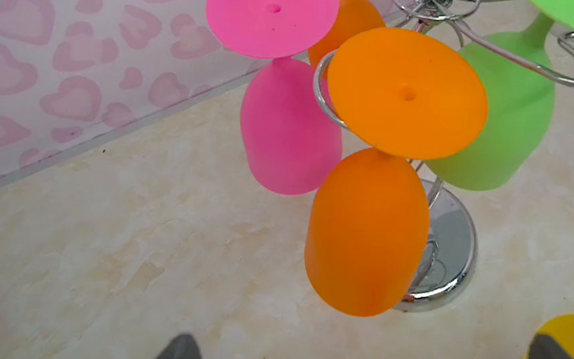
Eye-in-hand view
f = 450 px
Q: For this image, determine the depth of the surface at 505,279. Answer in cm. Leave out the unit.
A: 48.0
Q: Give the depth of the surface at 98,217 relative to the camera. Answer in cm. Leave out the unit.
A: 62.6
Q: Relative to the camera, is the surface at 149,239 farther off than the surface at 350,306?
A: yes
